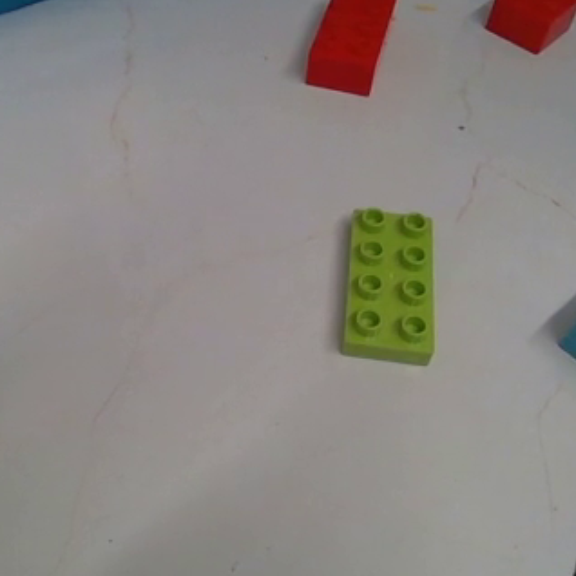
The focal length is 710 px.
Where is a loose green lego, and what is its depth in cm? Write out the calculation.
Position in the image: (388, 285)
Edges: (347, 283), (433, 290)
Size in pixels = √((433 − 347)² + (290 − 283)²) = 86 px
Physical size ≈ 3.1 cm
Distance from the camera = focal length × physical size ÷ size in pixels = 710 × 3.1 ÷ 86 = 25.6 cm
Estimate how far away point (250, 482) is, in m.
0.23
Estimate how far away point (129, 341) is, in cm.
26.3
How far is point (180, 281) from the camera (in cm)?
27.9
